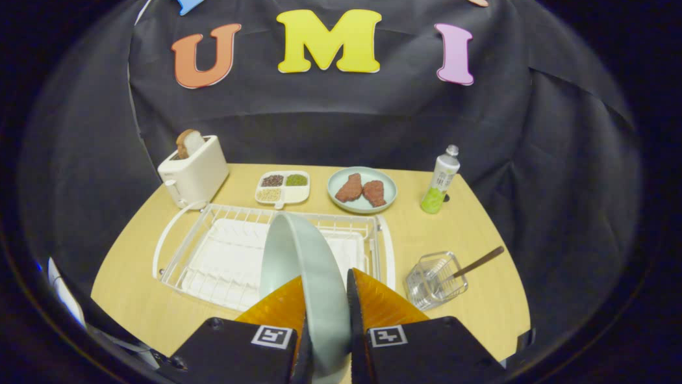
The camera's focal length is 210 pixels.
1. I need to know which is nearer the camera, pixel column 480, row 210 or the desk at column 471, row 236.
The desk at column 471, row 236
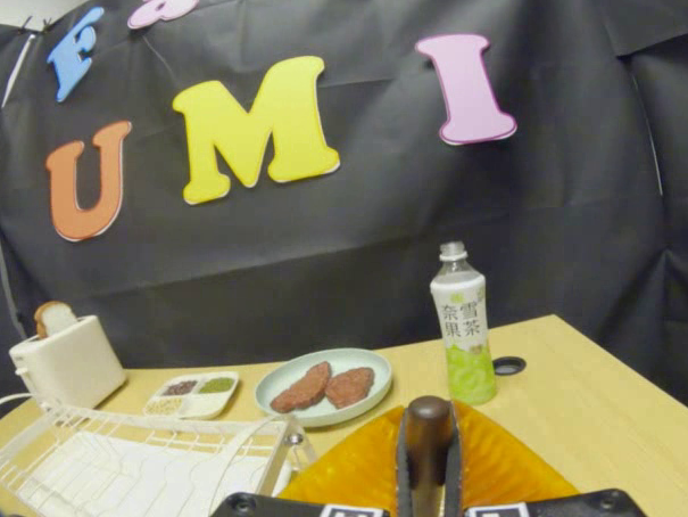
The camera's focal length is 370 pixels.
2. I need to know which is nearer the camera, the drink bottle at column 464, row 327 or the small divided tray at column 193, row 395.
The drink bottle
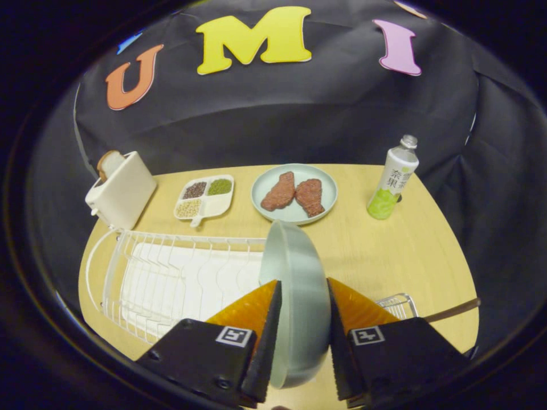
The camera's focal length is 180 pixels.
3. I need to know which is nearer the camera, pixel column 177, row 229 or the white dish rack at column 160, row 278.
The white dish rack at column 160, row 278
